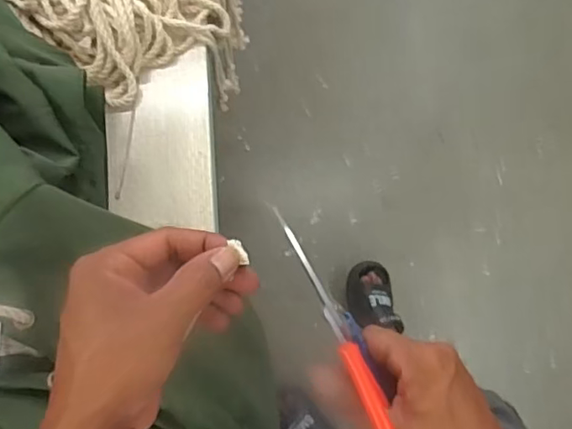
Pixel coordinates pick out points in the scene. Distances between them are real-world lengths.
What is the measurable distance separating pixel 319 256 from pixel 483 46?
0.690 meters

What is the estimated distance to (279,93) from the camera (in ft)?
4.474

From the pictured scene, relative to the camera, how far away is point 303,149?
4.527 feet

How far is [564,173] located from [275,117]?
71.9 cm

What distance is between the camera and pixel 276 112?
1.366 m

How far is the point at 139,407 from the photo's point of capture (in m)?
0.289

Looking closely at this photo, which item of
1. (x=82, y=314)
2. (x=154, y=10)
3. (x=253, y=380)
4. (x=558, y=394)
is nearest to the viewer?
(x=82, y=314)

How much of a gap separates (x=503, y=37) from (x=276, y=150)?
650 millimetres

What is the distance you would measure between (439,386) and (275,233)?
100.7cm

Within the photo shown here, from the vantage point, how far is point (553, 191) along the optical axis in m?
1.364

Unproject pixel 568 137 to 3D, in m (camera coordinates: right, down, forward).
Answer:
(0.696, -0.187, 1.377)

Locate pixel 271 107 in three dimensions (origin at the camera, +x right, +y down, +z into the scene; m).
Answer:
(-0.033, -0.255, 1.365)

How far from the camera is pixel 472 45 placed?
1449 mm

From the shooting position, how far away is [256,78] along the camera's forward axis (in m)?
1.355

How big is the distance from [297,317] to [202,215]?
77.7cm

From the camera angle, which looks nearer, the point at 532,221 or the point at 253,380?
the point at 253,380

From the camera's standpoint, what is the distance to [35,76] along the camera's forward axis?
473 mm

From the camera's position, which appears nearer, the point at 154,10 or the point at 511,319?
the point at 154,10

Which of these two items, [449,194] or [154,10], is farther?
[449,194]

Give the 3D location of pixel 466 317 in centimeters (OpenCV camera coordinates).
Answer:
(42.3, 24.3, 129.0)

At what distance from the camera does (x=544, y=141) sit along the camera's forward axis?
53.75 inches

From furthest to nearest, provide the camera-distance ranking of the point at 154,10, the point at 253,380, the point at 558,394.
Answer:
the point at 558,394
the point at 154,10
the point at 253,380

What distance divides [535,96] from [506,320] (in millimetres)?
555
